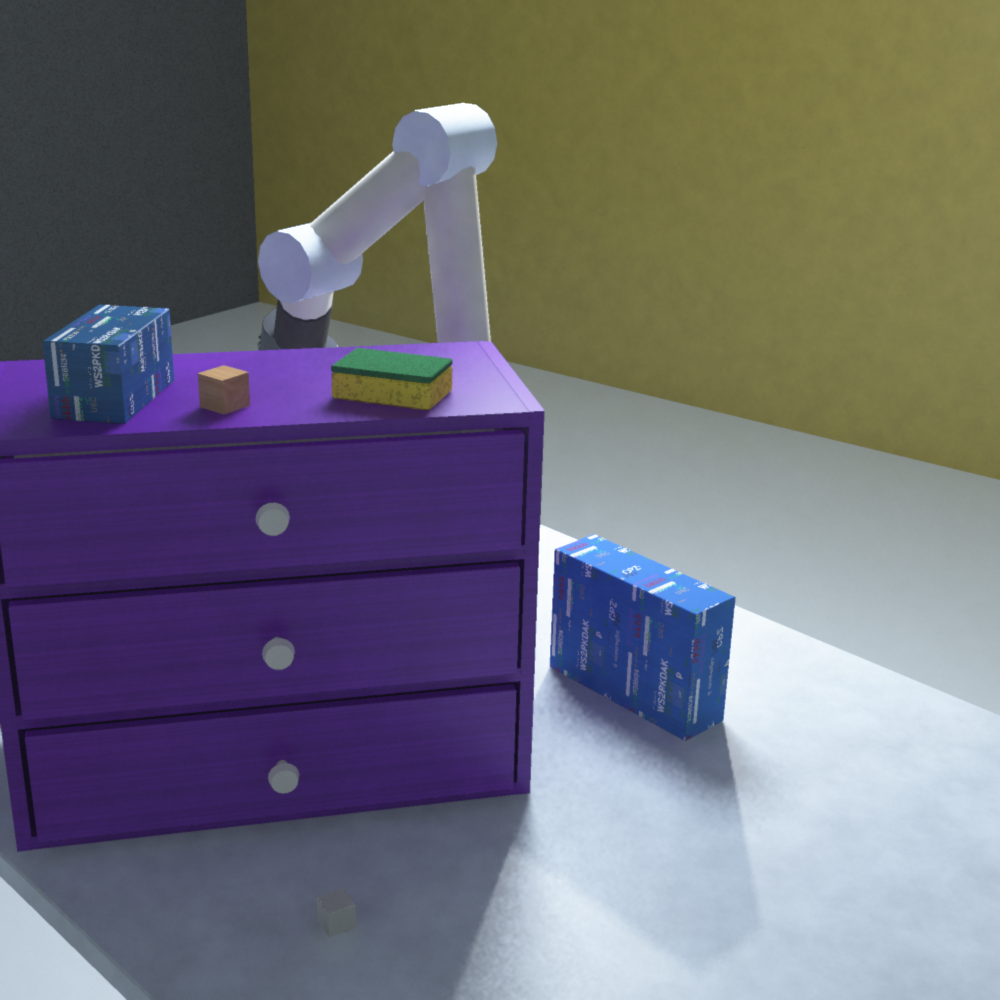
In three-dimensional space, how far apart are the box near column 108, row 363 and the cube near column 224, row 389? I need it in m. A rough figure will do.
0.1 m
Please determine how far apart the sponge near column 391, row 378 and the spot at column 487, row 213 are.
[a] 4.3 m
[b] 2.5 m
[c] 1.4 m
a
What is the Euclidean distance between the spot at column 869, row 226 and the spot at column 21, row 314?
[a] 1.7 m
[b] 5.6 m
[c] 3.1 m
c
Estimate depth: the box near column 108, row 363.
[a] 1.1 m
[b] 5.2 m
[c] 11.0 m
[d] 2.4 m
a
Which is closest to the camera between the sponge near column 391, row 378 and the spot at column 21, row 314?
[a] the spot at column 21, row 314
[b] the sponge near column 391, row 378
b
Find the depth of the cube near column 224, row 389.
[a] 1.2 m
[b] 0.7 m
a
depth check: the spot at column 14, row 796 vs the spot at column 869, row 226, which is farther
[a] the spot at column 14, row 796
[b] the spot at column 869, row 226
b
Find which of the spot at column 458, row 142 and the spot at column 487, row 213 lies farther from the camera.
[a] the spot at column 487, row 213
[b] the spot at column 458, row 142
a
